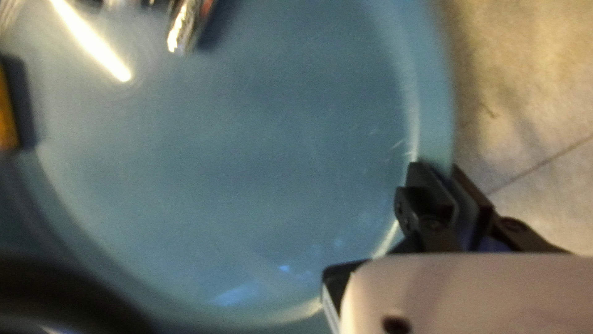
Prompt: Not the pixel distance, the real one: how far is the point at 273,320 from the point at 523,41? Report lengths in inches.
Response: 7.4 inches

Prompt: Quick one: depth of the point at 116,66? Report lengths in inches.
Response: 6.0 inches

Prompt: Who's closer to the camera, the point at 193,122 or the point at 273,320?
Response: the point at 193,122

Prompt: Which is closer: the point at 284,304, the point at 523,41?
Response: the point at 523,41

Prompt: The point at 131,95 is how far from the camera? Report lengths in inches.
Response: 6.2 inches

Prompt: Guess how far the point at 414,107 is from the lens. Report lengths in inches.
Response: 6.1 inches

